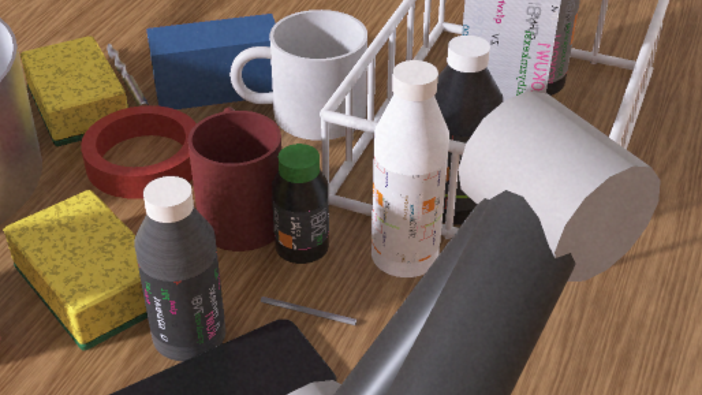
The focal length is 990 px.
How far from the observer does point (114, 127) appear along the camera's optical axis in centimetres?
86.4

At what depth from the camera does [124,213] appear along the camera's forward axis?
80.3cm

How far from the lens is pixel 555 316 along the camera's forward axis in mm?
719

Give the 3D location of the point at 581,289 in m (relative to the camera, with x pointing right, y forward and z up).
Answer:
(0.172, 0.741, -0.068)

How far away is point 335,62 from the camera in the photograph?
2.731 ft

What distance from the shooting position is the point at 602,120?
906mm

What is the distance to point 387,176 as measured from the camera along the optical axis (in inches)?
27.34

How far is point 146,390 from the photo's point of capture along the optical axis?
2.146ft

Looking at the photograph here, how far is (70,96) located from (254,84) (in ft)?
0.546

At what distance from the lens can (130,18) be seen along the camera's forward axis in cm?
104.3

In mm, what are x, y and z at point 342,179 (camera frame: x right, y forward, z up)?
(-7, 826, 15)

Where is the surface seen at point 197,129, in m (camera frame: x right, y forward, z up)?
(-0.117, 0.752, 0.052)

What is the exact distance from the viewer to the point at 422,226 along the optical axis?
718 mm
